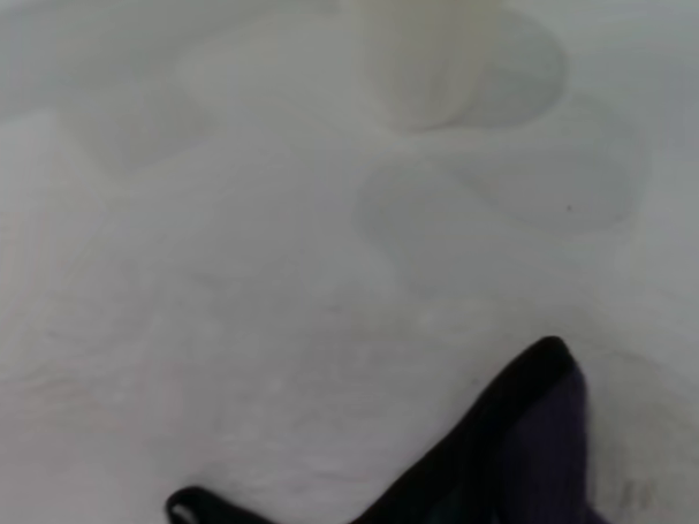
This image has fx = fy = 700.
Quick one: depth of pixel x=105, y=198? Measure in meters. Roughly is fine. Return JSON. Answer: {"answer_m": 0.29}
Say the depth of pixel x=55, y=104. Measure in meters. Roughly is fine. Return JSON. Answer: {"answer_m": 0.32}
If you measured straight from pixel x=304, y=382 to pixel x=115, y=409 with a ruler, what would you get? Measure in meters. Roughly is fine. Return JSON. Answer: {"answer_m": 0.07}
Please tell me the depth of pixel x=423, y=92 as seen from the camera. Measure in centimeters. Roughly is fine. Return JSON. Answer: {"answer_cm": 29}
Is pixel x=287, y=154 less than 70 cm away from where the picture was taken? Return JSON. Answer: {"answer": true}
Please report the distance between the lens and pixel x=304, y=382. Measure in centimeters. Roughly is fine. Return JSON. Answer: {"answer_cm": 25}
